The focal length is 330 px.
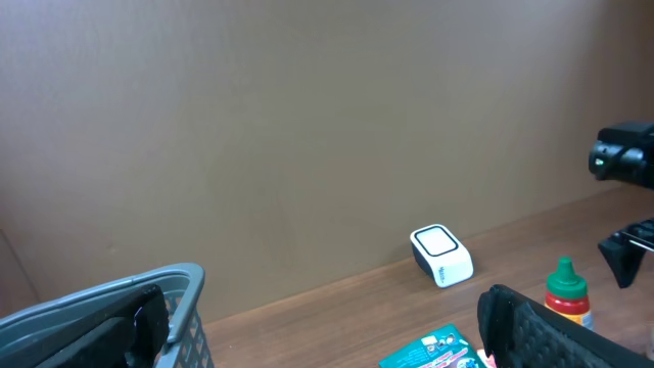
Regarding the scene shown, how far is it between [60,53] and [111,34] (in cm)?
9.9

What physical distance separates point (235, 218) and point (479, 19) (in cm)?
69.5

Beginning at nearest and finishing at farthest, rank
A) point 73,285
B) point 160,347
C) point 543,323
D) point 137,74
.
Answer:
point 543,323 < point 160,347 < point 137,74 < point 73,285

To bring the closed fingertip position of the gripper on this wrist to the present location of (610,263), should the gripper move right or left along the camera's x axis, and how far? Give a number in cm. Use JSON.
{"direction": "right", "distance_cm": 36.6}

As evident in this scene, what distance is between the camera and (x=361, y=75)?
71.0 centimetres

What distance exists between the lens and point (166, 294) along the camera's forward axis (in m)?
0.430

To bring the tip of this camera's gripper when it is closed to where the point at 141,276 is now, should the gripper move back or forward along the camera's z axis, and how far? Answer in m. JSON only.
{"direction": "forward", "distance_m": 0.340}

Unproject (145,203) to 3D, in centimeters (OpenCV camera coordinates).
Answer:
(-38.6, 4.0, 69.9)

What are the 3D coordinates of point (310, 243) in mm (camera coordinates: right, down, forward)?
(-42, 138, 783)

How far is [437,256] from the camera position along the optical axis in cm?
69.0

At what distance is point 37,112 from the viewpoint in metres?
0.625

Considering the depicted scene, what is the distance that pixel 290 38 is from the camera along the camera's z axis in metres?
0.668

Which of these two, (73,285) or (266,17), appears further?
(73,285)

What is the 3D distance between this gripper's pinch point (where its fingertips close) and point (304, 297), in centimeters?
73.0

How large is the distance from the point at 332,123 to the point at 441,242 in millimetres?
352

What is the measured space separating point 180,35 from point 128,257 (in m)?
0.479

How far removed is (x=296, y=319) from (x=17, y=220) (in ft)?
1.982

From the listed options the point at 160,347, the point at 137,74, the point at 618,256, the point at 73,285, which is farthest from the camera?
the point at 73,285

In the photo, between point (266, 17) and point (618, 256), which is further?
point (266, 17)

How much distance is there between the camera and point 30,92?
2.019ft

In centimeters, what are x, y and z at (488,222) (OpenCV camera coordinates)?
(41.6, 9.6, 85.1)

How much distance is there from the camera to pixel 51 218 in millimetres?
673

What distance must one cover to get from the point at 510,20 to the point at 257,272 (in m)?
0.813

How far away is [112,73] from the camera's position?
2.070 ft

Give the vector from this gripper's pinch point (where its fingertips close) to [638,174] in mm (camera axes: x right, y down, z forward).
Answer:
(345, -46, 268)

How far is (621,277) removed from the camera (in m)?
0.428

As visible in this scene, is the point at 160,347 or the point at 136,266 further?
the point at 136,266
